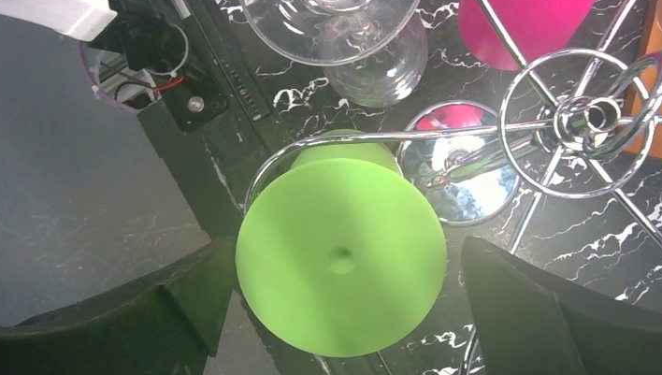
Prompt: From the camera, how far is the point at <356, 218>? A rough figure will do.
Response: About 5 in.

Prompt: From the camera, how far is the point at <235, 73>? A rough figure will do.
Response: About 20 in.

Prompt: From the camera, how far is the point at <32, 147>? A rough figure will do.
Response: About 22 in.

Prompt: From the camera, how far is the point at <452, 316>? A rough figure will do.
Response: About 18 in.

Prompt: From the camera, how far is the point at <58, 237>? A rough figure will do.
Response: About 21 in.

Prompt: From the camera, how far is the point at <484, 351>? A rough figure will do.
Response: About 5 in.

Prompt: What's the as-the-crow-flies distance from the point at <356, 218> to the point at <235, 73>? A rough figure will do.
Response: About 16 in, straight-line.

